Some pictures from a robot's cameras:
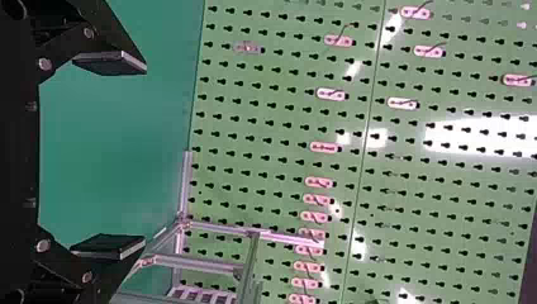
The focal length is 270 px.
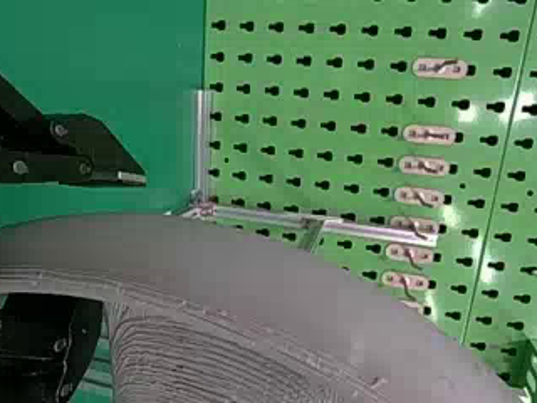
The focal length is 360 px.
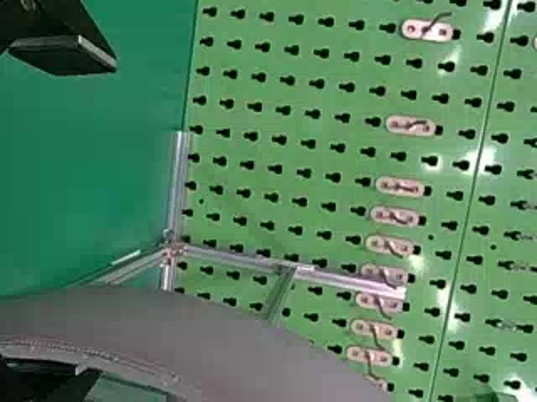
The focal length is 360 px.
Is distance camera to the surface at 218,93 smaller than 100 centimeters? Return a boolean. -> True
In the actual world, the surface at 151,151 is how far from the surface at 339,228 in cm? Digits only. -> 32.6
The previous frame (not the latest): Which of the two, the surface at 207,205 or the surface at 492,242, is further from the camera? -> surface at 207,205
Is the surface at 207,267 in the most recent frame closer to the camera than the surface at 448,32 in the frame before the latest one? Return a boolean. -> False
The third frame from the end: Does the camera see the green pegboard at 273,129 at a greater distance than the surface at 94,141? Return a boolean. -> True
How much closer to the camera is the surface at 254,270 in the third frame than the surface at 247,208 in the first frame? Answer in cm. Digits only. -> 14.5
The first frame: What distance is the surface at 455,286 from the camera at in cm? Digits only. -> 78.1
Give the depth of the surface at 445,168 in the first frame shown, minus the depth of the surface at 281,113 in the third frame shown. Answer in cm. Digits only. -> 14.7
